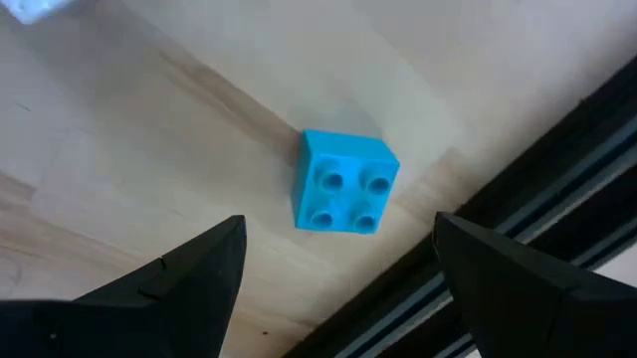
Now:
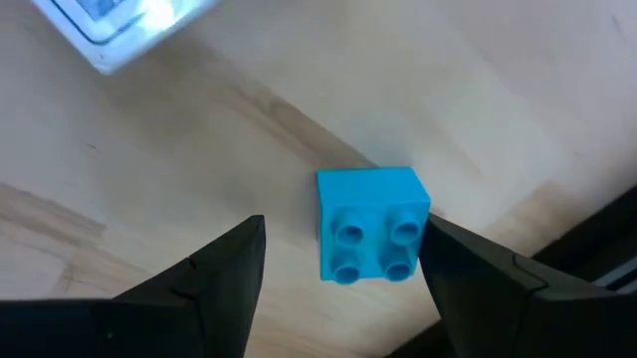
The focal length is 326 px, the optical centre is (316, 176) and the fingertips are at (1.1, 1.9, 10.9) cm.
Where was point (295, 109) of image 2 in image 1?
[221, 77]
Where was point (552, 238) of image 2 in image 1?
[460, 202]
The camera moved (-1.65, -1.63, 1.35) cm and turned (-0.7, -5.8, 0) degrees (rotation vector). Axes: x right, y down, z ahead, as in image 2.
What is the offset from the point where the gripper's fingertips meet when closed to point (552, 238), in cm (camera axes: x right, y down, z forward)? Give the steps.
Match in image 1: (460, 202)
Lens distortion: small
Without the rotation = (460, 202) rotated by (0.7, 5.8, 0) degrees = (501, 199)
Disparity in x = 501 - 552 = -51 px
Pixels from centre = 501 - 316 = 185 px
Depth = (focal length × move right - pixels from centre × move ahead) / disparity = (326 × (-1.65) - 185 × 1.35) / (-51) = (-537.9 - 249.75) / (-51) = -787.65 / (-51) = 15.4 cm
Right of the camera ≈ 11.3 cm
Down from the camera ≈ 3.0 cm
From the fingertips = (right, down, depth) - fingertips = (11.3, 3.0, 15.4) - (1.1, 1.9, 10.9) = (10.2, 1.1, 4.5) cm
Would closing now pinch that exact spot? no
